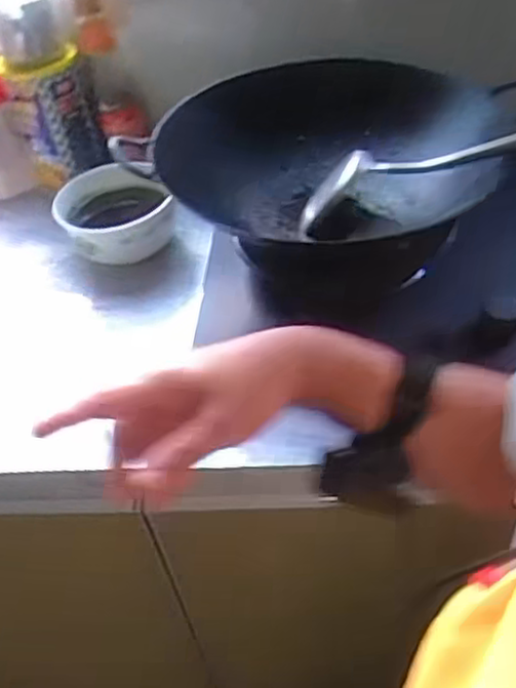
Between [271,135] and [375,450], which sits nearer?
[375,450]

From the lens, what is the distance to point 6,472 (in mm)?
717

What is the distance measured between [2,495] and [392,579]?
0.576 m

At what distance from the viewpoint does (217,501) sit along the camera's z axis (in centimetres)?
74.1

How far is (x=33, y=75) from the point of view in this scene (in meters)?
0.944

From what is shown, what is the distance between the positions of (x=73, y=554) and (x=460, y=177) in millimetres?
738

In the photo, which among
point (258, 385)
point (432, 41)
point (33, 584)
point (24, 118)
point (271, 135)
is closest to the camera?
point (258, 385)

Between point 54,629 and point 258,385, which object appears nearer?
point 258,385

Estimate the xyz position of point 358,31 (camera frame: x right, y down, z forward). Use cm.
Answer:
(14.9, -46.2, 110.9)

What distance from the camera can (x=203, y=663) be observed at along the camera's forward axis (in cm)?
111.9

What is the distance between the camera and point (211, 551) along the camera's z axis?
42.35 inches

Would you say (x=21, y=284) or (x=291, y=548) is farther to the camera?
(x=291, y=548)

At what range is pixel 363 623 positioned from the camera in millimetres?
1078

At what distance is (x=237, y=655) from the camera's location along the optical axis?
111.7 centimetres

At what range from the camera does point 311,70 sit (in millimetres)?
861

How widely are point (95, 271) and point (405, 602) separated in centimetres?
63.4

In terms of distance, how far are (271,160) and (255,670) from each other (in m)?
0.744

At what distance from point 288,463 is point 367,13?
0.687 meters

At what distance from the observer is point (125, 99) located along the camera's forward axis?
1008 millimetres

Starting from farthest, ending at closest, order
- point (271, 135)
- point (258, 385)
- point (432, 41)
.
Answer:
point (432, 41) > point (271, 135) > point (258, 385)

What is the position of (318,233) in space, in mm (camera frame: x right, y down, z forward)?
(66, -120, 815)

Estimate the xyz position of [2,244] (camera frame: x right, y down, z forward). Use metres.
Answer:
(-0.323, -0.126, 0.973)

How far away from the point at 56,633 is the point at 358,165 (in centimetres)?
80.9
